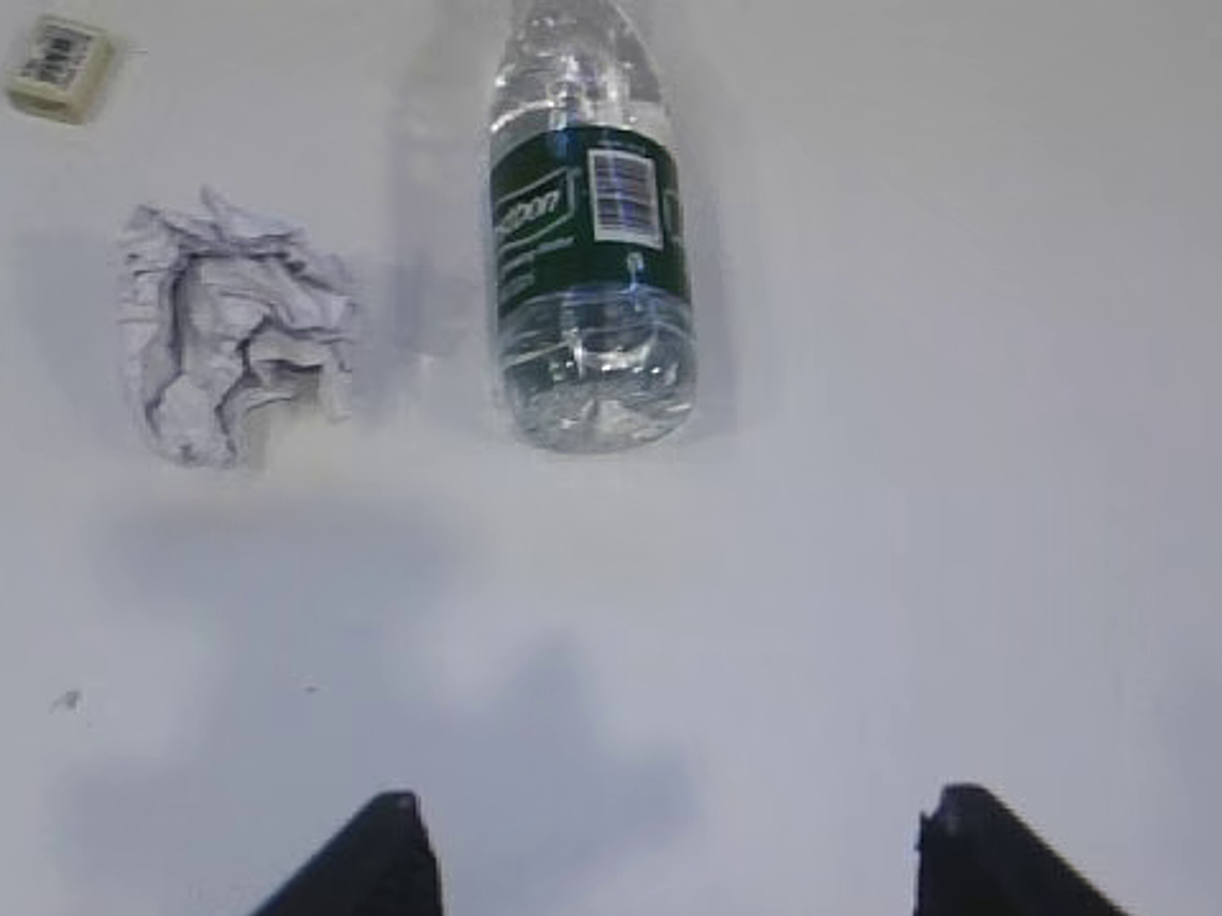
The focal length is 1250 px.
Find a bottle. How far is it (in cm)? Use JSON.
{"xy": [590, 243], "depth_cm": 36.3}
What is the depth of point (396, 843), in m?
0.103
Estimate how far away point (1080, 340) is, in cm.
44.5
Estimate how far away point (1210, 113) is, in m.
0.485
